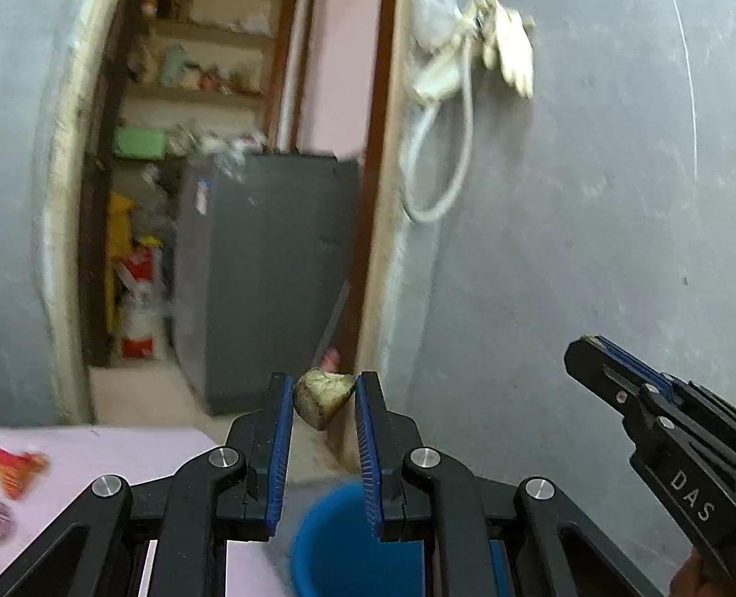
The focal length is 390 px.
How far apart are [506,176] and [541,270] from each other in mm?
214

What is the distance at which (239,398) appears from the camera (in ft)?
3.882

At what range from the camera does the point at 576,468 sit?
0.596 metres

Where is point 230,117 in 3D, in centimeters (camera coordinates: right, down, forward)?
(-70.7, -96.1, 177.3)

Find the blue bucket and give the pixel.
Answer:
(318,565)

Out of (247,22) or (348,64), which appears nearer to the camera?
(348,64)

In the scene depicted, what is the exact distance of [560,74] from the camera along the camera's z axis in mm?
599

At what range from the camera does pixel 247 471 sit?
76 millimetres

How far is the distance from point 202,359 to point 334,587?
0.852 metres

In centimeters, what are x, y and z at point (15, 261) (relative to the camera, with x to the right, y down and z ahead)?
(-60.8, -6.0, 45.4)

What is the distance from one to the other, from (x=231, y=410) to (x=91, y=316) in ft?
2.221

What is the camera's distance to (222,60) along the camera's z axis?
1.649 metres

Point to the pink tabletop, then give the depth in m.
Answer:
[143, 459], 0.260 m

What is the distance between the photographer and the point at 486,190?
799 millimetres

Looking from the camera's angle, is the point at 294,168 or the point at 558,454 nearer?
the point at 558,454

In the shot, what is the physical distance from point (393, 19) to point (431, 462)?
104.2cm

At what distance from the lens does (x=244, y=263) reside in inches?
42.31

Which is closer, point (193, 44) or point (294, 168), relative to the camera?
point (294, 168)

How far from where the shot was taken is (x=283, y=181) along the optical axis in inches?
42.55
